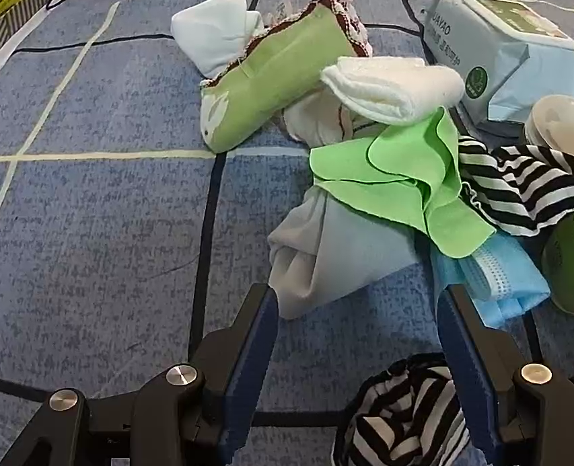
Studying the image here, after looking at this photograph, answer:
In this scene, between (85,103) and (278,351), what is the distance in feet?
0.818

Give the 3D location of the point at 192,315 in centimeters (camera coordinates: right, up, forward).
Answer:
(-4.6, -4.0, 19.6)

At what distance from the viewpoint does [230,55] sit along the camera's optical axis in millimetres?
287

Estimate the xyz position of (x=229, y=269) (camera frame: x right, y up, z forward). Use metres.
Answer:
(-0.029, -0.019, 0.208)

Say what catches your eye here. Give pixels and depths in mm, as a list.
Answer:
- striped sock [525, 183]: 166 mm
- wipes pack [498, 42]: 230 mm
- blue face mask [492, 284]: 149 mm
- rolled white towel [391, 89]: 162 mm
- bright green cloth [398, 169]: 175 mm
- grey cloth [324, 250]: 166 mm

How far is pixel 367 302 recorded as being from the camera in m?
0.197

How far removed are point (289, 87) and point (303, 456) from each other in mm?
182

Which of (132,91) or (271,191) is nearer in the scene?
(271,191)

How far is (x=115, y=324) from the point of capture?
0.193 m

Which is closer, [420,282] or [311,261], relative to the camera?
[311,261]

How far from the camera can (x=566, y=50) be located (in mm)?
215

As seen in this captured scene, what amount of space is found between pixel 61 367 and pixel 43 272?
6.0 centimetres

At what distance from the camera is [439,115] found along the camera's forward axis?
0.588 feet

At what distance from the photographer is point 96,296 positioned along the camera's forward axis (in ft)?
0.663

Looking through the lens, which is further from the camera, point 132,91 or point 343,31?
point 132,91

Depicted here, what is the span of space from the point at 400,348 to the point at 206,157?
16.2 centimetres

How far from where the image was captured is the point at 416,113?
0.162 metres

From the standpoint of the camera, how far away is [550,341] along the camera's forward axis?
0.176 meters
